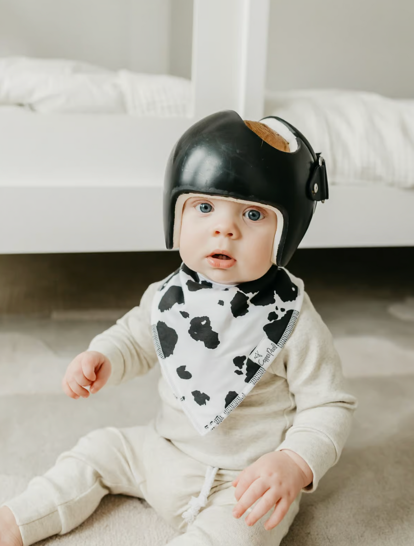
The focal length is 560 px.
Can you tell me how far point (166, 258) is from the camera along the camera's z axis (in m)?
1.68

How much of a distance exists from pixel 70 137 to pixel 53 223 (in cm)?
16

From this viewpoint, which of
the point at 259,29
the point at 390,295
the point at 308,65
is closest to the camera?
the point at 259,29

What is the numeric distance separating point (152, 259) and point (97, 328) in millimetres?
545

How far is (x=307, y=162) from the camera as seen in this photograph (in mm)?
567

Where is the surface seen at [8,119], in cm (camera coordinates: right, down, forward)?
(-35, -27, 98)

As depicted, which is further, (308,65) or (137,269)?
(308,65)

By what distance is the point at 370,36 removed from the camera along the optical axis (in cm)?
206

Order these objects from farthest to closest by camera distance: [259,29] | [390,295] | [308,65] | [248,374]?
[308,65] → [390,295] → [259,29] → [248,374]

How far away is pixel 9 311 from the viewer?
123 cm

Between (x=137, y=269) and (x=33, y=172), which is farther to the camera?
(x=137, y=269)

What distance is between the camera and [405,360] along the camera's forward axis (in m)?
1.07

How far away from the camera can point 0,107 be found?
1.01 meters

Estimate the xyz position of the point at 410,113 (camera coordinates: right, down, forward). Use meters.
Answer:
(0.42, -0.32, 1.14)

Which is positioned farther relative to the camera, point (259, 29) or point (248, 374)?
point (259, 29)

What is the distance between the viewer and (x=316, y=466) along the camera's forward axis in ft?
1.75

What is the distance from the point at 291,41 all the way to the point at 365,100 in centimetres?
97

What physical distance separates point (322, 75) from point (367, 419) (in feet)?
5.16

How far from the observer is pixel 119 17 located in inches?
72.1

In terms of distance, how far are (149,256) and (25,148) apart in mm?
745

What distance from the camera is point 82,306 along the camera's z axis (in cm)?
127

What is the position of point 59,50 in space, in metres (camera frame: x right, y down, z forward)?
(-0.49, -0.73, 1.83)

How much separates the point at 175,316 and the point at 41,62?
2.64ft
